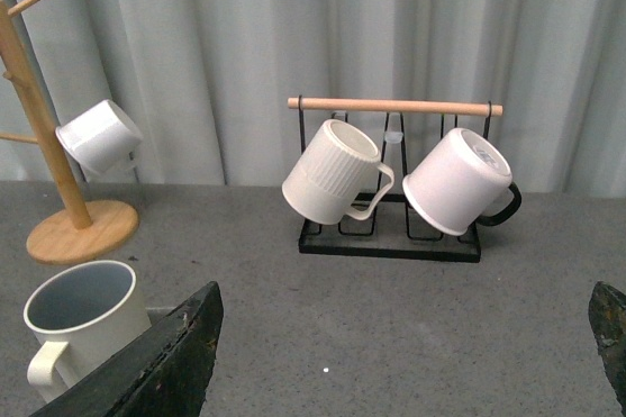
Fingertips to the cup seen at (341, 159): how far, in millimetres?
391 mm.
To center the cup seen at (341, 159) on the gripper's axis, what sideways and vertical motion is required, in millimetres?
30 mm left, then 142 mm down.
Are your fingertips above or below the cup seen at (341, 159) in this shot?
Below.
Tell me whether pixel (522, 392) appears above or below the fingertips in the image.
Below.
